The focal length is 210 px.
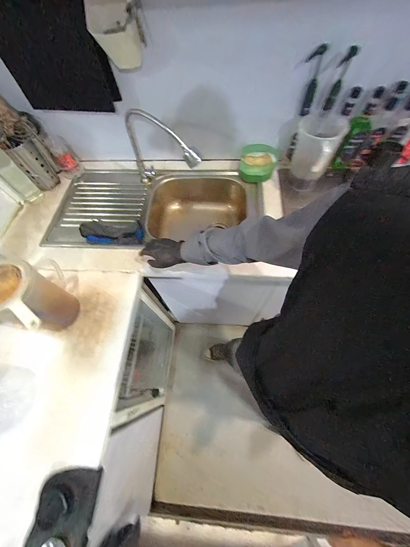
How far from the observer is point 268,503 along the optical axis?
44.21 inches

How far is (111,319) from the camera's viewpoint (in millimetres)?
669

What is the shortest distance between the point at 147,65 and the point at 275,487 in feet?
6.831

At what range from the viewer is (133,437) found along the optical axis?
1.124 m

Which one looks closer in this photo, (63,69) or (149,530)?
(63,69)

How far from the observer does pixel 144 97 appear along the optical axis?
0.827 meters

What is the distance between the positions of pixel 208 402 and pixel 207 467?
317 mm

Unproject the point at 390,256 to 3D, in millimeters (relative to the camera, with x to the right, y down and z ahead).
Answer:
(302, -28, 335)

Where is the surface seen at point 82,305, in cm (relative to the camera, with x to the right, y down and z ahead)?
(-40.0, 10.3, 67.1)

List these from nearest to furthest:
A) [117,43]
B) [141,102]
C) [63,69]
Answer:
[117,43] → [63,69] → [141,102]

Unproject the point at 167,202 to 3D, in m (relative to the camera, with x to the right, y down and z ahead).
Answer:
(-0.180, -0.342, 0.987)

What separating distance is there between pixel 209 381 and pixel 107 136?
59.24 inches

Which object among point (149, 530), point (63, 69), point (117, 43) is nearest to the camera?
point (117, 43)

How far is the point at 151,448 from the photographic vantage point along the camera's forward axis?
3.788 ft

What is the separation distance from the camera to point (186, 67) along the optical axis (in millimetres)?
739

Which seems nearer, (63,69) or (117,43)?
(117,43)

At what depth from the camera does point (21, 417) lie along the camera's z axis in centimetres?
55.9

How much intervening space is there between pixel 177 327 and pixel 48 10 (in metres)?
1.437

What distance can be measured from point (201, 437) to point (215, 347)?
53.4 centimetres

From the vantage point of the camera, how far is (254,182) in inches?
34.41

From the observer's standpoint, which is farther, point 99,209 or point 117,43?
point 99,209

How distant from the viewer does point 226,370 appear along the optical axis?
4.747 ft

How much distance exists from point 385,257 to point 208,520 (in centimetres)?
145.1
